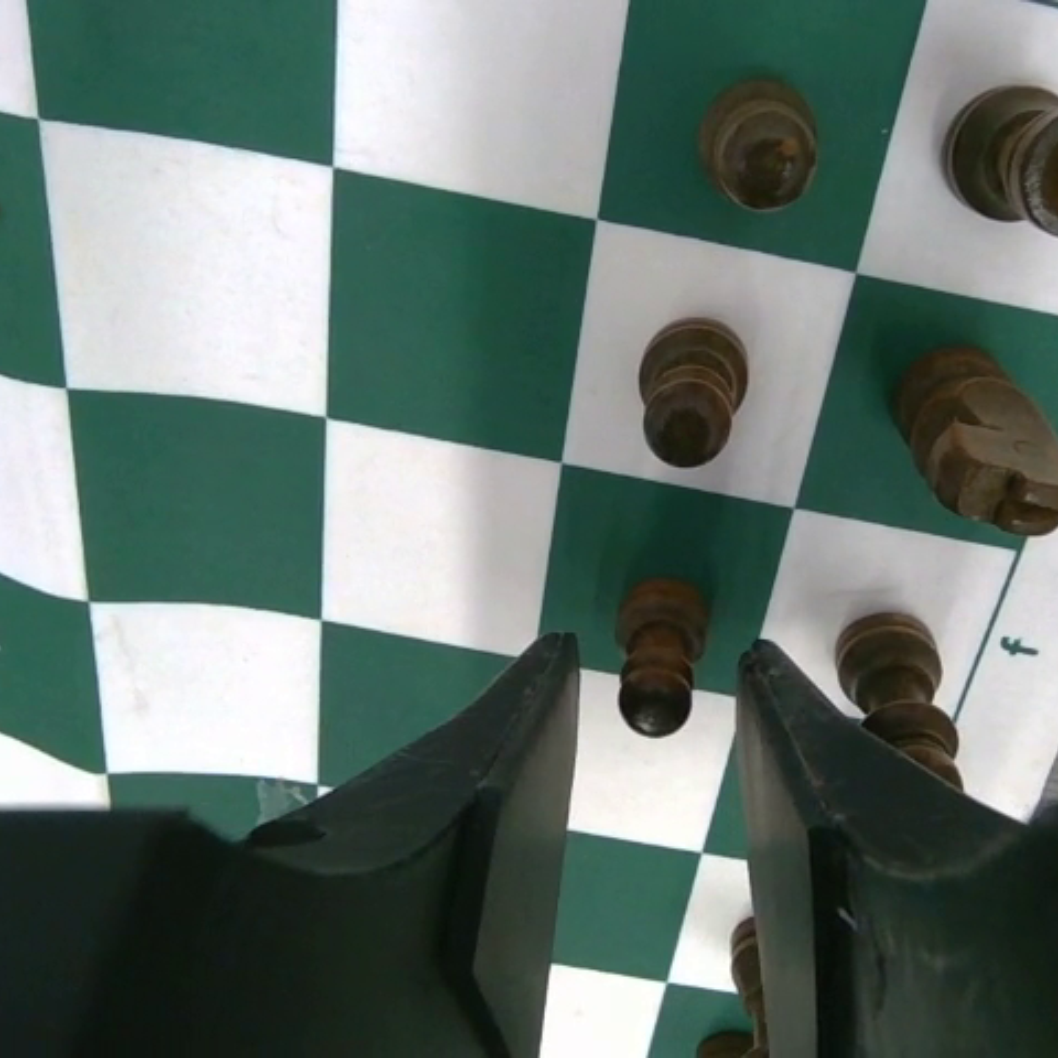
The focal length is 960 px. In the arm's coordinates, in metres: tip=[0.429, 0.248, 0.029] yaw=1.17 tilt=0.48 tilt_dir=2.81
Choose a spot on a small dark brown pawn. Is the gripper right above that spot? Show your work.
Small dark brown pawn: pixel (664, 607)
Going straight down, the gripper lands at: (650, 656)
Gap right in the picture ≈ 0.003 m
Gap up in the picture ≈ 0.007 m
Picture right, in the arm's axes = (cos(yaw), sin(yaw)) = (cos(1.17), sin(1.17)) = (0.390, 0.921)
Picture up, in the arm's axes = (-sin(yaw), cos(yaw)) = (-0.921, 0.390)
Move = gap right × picture right + gap up × picture up = 0.003 × (0.390, 0.921) + 0.007 × (-0.921, 0.390) = (-0.005, 0.005) m
New position = tip + move = (0.429, 0.248) + (-0.005, 0.005) = (0.424, 0.253) m
Length of the move = √((-0.005)² + 0.005²) = 0.007 m
Lined up (within 0.02 m)? 0.007 < 0.02, so yes
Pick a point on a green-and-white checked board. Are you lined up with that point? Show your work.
Green-and-white checked board: pixel (203, 468)
Going straight down, the gripper lands at: (650, 656)
Gap right in the picture ≈ -0.071 m
Gap up in the picture ≈ 0.027 m
Picture right, in the arm's axes = (cos(yaw), sin(yaw)) = (cos(1.17), sin(1.17)) = (0.390, 0.921)
Picture up, in the arm's axes = (-sin(yaw), cos(yaw)) = (-0.921, 0.390)
Move = gap right × picture right + gap up × picture up = -0.071 × (0.390, 0.921) + 0.027 × (-0.921, 0.390) = (-0.053, -0.055) m
New position = tip + move = (0.429, 0.248) + (-0.053, -0.055) = (0.376, 0.193) m
Length of the move = √((-0.053)² + (-0.055)²) = 0.076 m
Lined up (within 0.02 m)? 0.076 ≥ 0.02, so no
